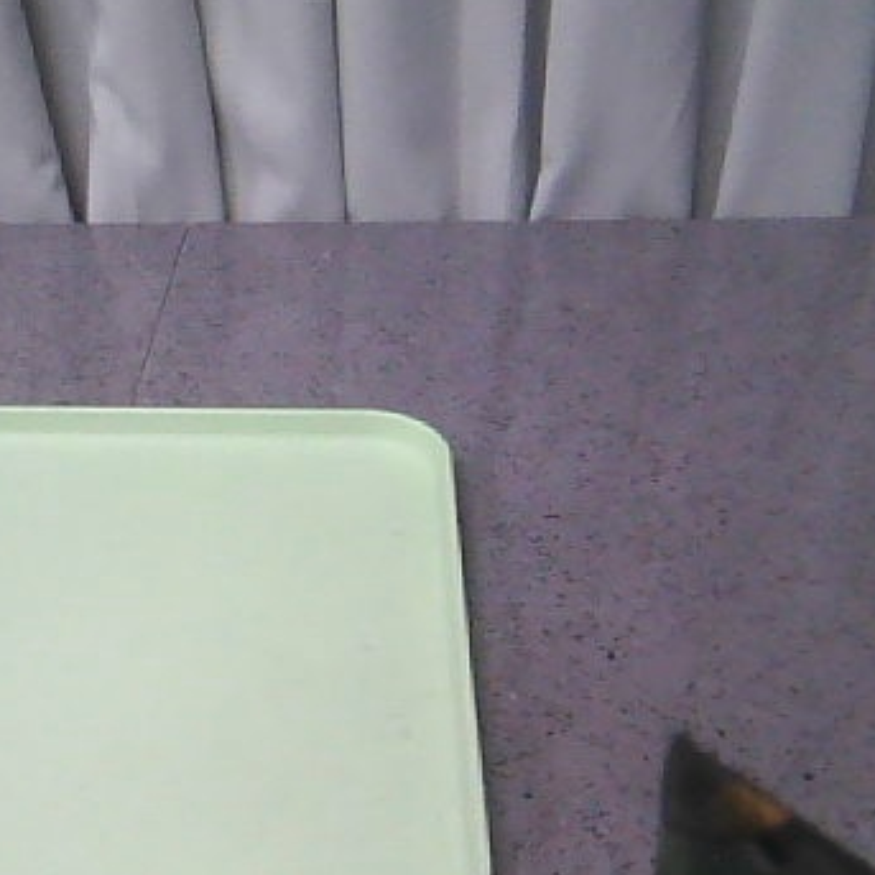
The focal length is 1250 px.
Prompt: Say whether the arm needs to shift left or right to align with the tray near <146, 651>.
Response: Left, no doubt.

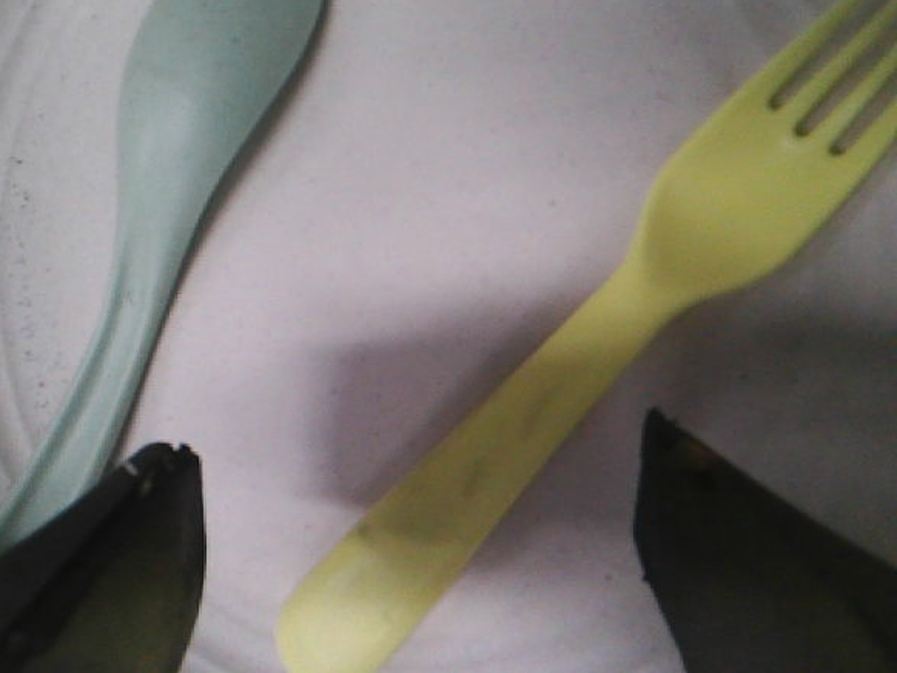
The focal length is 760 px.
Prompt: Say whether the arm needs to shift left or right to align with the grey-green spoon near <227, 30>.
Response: Left, no doubt.

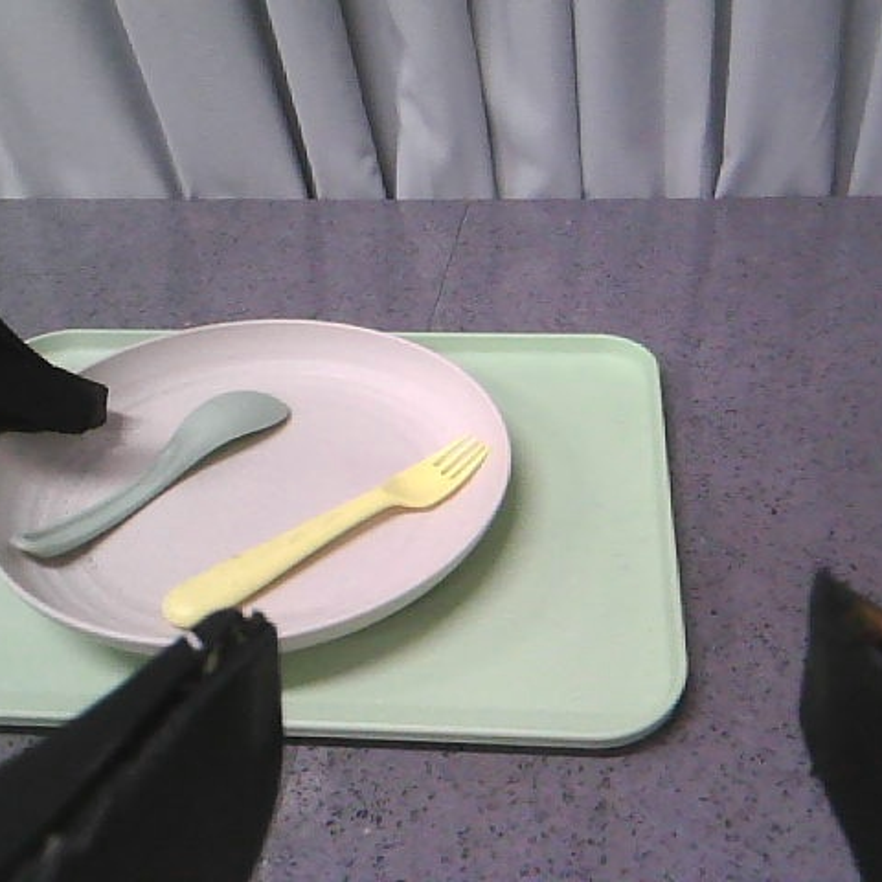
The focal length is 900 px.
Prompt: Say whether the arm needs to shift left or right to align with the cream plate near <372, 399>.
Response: Left, no doubt.

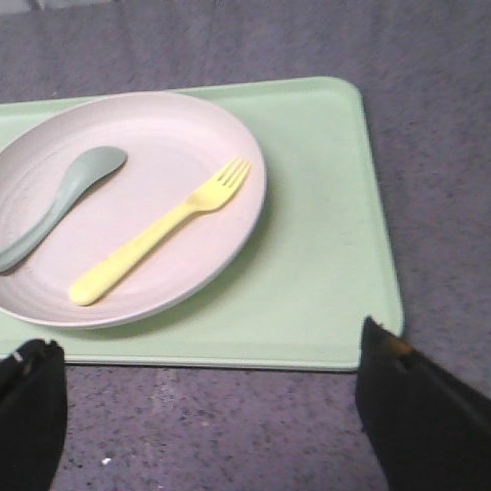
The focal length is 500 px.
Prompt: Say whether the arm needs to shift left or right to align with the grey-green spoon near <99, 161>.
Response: Left, no doubt.

